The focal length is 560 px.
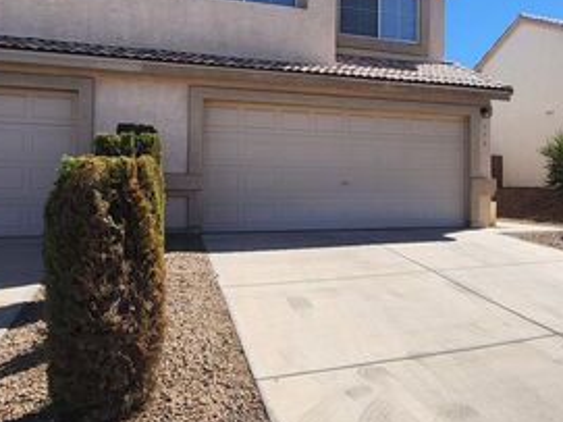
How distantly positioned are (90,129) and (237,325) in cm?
640

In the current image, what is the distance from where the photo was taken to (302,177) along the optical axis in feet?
37.7

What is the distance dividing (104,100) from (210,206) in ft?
8.77

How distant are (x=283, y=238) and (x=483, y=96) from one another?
18.0ft

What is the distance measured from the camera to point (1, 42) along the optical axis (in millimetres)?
10161

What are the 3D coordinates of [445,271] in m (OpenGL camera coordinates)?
(2.32, -0.83, -7.63)

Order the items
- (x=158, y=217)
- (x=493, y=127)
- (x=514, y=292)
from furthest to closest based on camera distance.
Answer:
(x=493, y=127) > (x=514, y=292) > (x=158, y=217)

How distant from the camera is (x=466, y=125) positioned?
12.1m

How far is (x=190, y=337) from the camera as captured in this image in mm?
5138

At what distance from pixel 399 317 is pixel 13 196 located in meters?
7.69

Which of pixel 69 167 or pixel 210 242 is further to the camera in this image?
pixel 210 242

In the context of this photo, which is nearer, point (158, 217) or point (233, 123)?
point (158, 217)

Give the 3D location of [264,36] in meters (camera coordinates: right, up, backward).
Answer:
(-0.26, 3.63, -11.65)

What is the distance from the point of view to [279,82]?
11.0m

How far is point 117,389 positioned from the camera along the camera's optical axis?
3.54 metres

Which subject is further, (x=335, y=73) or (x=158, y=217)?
(x=335, y=73)

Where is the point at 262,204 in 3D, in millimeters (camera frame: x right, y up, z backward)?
(-260, 156, -11383)

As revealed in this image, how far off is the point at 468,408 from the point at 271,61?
9.15 metres

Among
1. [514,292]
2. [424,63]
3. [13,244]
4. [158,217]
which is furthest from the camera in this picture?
[424,63]

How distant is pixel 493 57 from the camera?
2414cm

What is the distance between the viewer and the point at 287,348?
193 inches

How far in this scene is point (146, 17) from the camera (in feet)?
36.9

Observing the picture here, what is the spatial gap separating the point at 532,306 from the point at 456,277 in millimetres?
1455
